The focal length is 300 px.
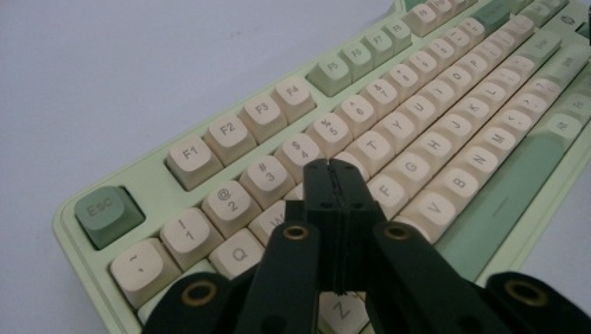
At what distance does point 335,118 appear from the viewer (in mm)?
143

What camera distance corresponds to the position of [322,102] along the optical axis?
159mm

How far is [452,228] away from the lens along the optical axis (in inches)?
4.90

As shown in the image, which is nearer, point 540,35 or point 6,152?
point 6,152

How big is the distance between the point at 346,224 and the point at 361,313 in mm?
46

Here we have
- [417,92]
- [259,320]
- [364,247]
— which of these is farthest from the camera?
[417,92]

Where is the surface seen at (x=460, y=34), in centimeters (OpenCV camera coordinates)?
(10.3, -8.4, 18.8)

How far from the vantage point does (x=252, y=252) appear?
0.364ft

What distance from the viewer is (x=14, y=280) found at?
0.430ft

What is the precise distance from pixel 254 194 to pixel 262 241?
20 mm

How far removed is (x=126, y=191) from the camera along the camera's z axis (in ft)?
0.41

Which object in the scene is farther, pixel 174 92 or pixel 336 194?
pixel 174 92

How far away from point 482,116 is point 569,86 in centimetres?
7.6

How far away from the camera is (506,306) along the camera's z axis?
5.4 cm

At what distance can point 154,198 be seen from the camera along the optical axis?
4.86 inches

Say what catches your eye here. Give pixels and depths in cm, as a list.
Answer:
- keyboard [418,105]: 15.7 cm

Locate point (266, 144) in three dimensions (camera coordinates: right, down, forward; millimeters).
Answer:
(-13, -11, 141)

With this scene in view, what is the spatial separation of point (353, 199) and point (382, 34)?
13.8 centimetres
